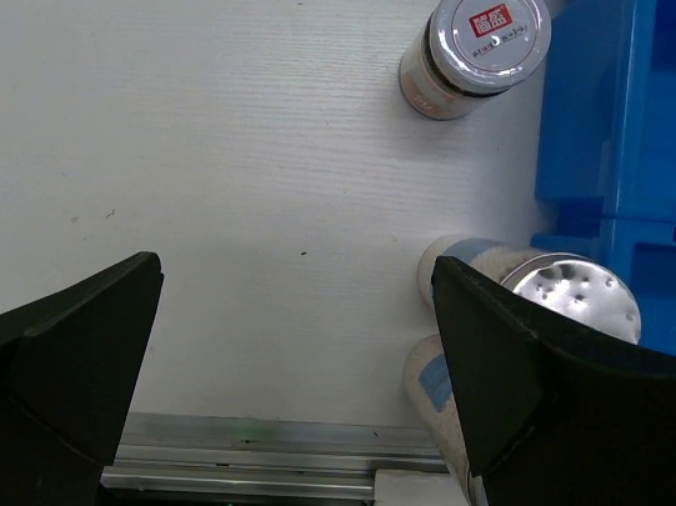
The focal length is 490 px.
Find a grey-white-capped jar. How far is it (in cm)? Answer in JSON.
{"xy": [486, 38], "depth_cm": 25.1}
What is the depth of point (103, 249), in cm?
34.3
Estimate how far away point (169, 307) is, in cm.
34.4
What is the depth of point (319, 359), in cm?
34.5
